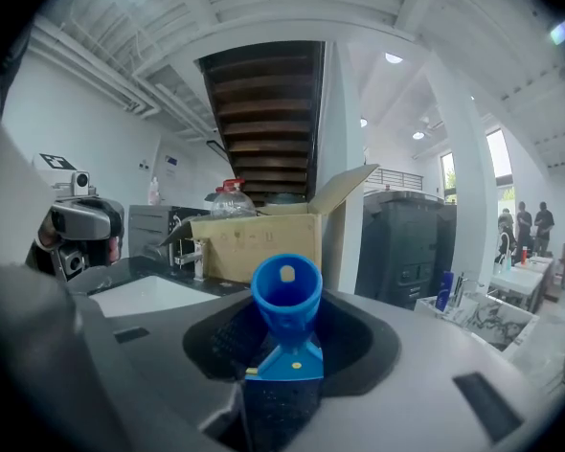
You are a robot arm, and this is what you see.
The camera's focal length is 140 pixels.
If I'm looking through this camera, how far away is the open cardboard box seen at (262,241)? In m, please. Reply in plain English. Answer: Roughly 0.51 meters from the viewpoint.
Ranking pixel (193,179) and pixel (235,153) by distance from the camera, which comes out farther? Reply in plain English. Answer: Pixel (193,179) is deeper.
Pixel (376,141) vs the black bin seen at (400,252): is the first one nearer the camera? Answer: no
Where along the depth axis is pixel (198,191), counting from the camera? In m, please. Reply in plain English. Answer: It's roughly 3.15 meters from the lens.
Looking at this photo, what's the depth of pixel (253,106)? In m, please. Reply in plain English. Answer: I'd say 1.40 meters.
